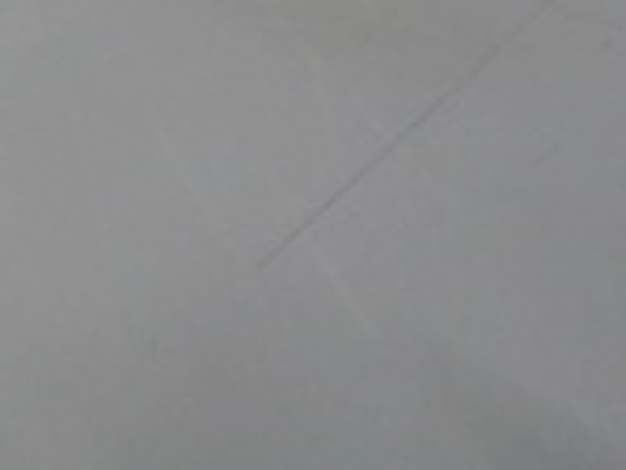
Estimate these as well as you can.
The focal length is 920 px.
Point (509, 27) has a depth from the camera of 264 millimetres.
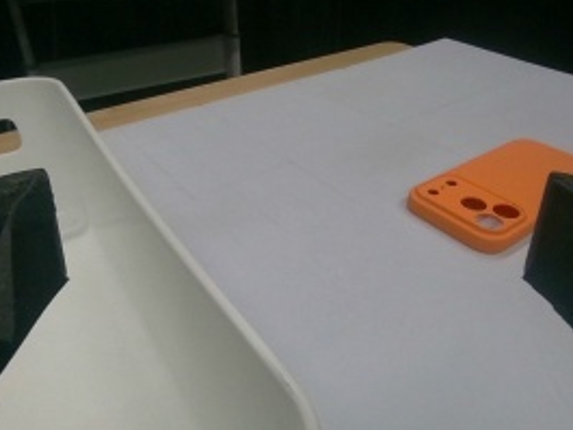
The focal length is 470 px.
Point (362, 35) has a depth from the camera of 1577 millimetres.
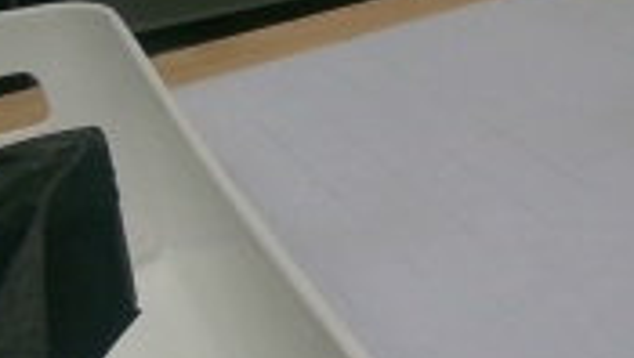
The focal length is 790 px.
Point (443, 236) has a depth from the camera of 312 millimetres.
